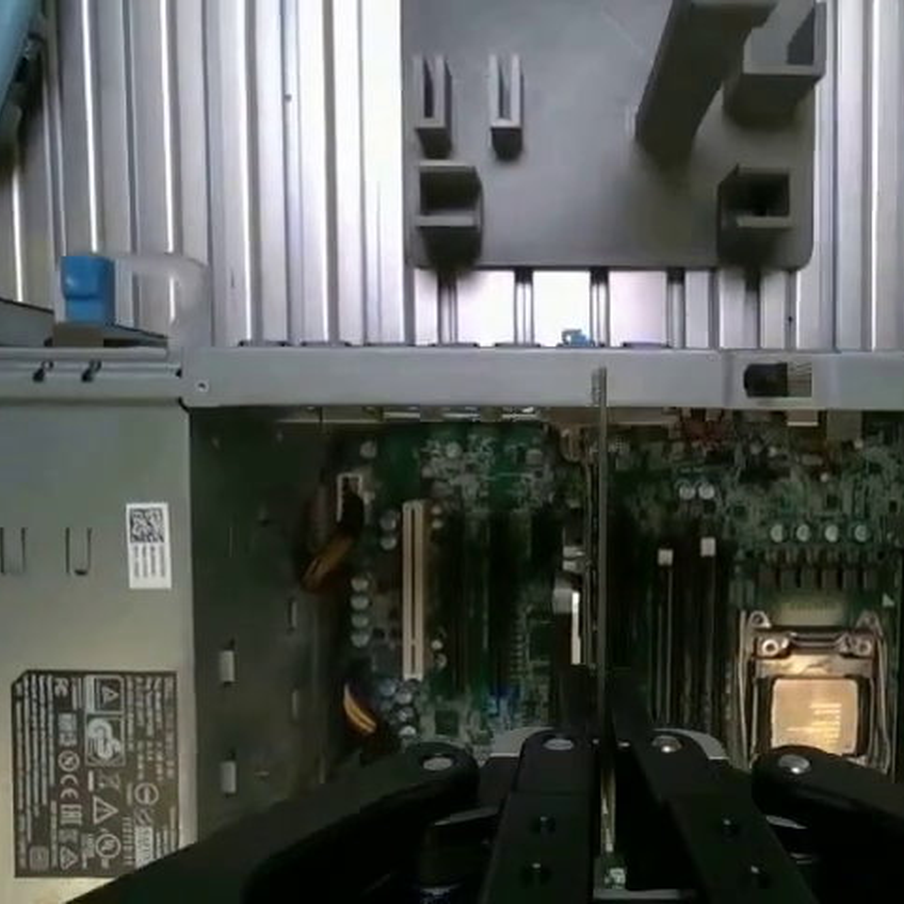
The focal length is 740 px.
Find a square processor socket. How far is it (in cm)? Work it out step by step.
Position in the image: (814, 710)
Edge pixels: (771, 717), (859, 717)
Apparent size = 859 − 771 = 88 px
Real size ≈ 4.4 cm
Distance = focal length × real size / apparent size = 740 × 4.4 / 88 = 37.0 cm
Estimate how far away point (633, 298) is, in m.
0.383
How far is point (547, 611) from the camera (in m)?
0.367
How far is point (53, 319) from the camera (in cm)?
25.3
